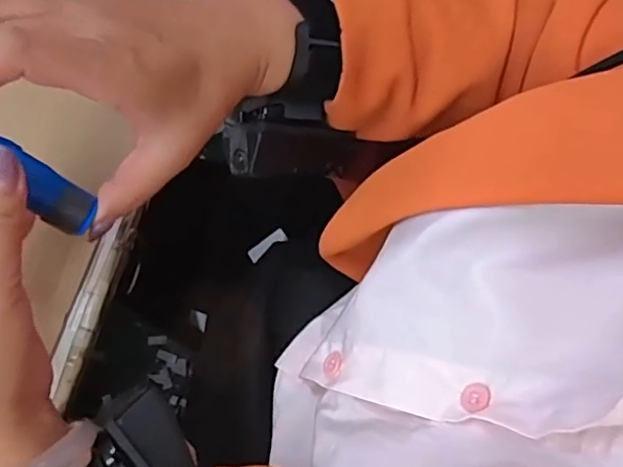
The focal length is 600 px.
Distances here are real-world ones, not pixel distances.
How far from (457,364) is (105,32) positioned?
0.198 meters

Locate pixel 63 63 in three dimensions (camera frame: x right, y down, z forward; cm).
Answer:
(-9.8, -6.7, 22.4)

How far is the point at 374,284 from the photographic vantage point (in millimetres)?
270

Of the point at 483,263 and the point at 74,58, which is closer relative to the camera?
the point at 74,58

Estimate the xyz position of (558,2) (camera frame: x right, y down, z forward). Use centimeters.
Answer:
(13.5, -12.8, 35.9)

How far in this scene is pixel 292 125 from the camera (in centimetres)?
32.1

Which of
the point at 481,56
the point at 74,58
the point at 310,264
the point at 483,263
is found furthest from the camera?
the point at 310,264

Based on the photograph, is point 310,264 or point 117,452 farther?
point 310,264

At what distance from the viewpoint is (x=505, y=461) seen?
0.721 ft

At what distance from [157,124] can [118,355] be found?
34.15 inches

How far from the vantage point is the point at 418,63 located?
0.331m

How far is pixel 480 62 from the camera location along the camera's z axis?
337 millimetres

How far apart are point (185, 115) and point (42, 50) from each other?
0.070m

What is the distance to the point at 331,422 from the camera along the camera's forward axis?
0.273 metres

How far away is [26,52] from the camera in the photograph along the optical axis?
0.215 metres

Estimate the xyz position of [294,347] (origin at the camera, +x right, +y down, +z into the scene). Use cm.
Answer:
(-1.2, 6.9, 35.9)

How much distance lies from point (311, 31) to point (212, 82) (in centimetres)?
5.8

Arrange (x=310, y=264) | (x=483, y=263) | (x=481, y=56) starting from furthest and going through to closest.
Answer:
(x=310, y=264) → (x=481, y=56) → (x=483, y=263)

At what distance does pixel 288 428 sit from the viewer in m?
0.334

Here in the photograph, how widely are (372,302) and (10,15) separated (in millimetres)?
198

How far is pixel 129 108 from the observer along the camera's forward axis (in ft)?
0.828

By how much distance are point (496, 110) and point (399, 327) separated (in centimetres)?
10.5

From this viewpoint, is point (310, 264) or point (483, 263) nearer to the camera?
point (483, 263)
